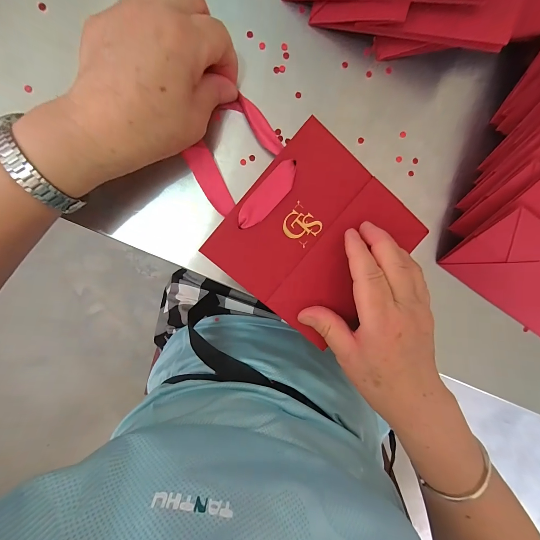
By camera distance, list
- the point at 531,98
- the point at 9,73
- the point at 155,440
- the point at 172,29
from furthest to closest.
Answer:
the point at 9,73
the point at 531,98
the point at 155,440
the point at 172,29

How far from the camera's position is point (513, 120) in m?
0.216

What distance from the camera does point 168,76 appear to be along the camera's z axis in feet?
0.503

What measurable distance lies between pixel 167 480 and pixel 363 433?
0.696 feet

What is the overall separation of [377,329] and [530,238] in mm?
140

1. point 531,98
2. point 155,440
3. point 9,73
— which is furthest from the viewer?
point 9,73

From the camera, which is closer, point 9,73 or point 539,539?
point 539,539

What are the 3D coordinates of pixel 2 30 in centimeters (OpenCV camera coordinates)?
(-26.1, -23.3, 26.6)

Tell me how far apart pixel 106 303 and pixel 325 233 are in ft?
3.373

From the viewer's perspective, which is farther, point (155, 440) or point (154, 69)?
point (155, 440)

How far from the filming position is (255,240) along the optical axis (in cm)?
22.1

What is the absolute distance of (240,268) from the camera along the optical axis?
0.225 m

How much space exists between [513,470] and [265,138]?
1881 millimetres

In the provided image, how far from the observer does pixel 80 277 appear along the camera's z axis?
936 mm

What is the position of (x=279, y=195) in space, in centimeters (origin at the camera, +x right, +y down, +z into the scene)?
(0.7, -5.9, 21.7)

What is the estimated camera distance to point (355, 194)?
226 millimetres

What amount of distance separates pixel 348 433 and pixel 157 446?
0.174 meters

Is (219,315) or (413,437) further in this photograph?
(219,315)

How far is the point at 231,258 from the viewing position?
222mm

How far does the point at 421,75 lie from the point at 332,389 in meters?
0.300

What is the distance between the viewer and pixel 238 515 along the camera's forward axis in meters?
0.150

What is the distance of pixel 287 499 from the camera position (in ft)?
0.549

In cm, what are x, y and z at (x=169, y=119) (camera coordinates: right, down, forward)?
(-6.0, -9.0, 16.4)
